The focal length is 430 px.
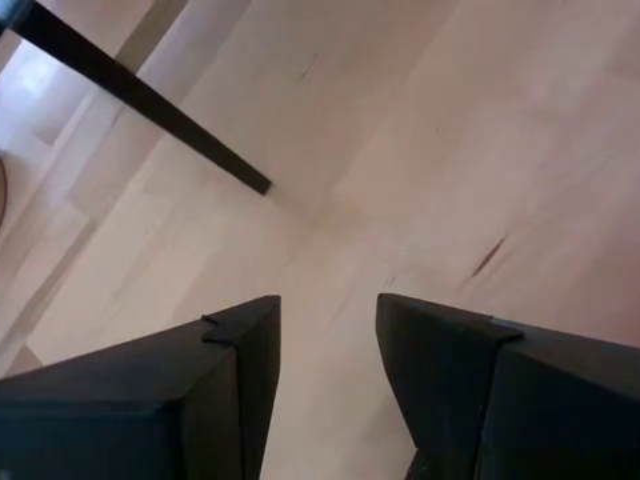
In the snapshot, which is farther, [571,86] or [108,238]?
[108,238]

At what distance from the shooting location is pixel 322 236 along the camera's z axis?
0.27 metres

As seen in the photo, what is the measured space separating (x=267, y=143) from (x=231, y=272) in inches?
3.68

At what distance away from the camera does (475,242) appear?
248 millimetres

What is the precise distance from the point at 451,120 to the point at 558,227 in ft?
0.28

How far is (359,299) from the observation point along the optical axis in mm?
258

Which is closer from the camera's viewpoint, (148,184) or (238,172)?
(238,172)

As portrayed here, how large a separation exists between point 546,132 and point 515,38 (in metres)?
0.07

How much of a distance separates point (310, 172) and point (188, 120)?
10.0cm

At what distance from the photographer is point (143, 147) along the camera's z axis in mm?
329

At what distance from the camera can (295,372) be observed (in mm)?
257

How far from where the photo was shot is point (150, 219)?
1.023ft

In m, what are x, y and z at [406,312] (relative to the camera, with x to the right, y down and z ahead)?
(0.017, 0.015, 0.090)

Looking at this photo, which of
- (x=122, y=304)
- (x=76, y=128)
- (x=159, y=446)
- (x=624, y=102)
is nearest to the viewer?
(x=159, y=446)

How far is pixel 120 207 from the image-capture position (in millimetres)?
322

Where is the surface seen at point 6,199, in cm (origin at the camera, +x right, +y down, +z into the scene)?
(-27.1, -3.5, 34.9)

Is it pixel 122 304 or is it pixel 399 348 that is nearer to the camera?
pixel 399 348

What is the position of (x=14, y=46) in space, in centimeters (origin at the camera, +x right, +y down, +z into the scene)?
(-30.1, -19.1, 39.8)

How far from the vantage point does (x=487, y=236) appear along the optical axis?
0.25m

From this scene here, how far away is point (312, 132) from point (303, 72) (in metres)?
0.05

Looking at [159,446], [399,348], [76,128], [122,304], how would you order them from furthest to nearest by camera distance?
[76,128]
[122,304]
[399,348]
[159,446]

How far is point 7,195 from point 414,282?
1.145 feet

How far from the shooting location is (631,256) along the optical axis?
227 mm
